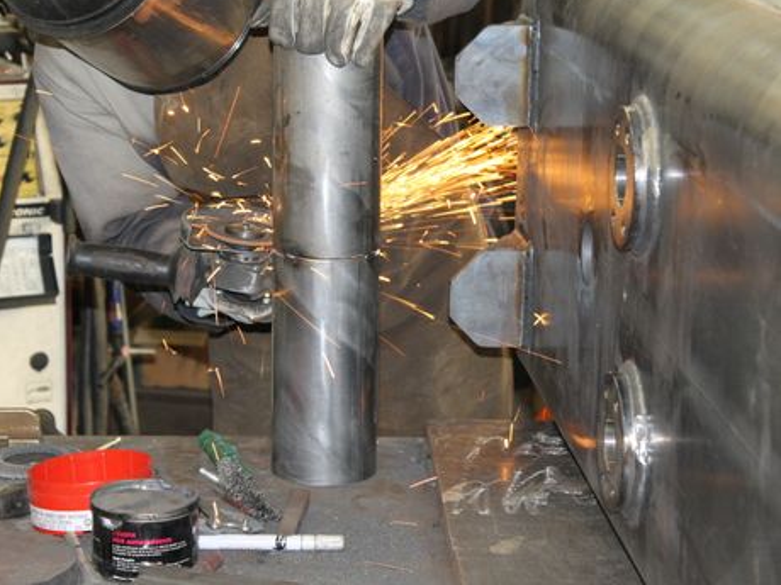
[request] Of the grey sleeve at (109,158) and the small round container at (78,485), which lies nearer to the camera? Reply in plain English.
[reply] In the depth comparison of the grey sleeve at (109,158) and the small round container at (78,485), the closer one is the small round container.
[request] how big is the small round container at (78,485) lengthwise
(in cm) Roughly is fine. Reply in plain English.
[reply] At full length, the small round container at (78,485) measures close to 11 centimeters.
